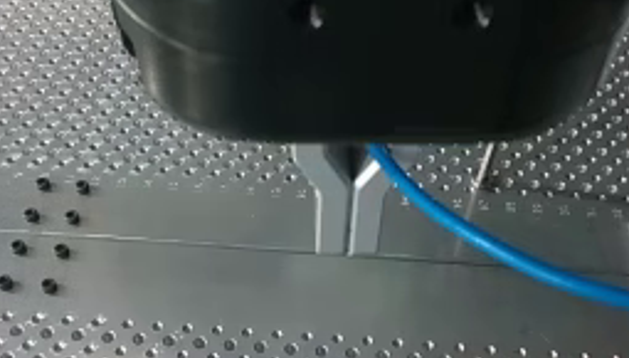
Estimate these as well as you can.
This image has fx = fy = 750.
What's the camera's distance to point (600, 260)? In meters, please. Approximately 0.547 meters.
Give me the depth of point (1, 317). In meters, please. 0.491 meters.
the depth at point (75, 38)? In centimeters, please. Maybe 69.0 centimeters.
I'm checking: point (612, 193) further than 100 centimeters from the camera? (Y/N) N
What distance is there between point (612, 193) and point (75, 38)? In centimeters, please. The distance is about 48.4 centimeters.
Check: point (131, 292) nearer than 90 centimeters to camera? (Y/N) Y
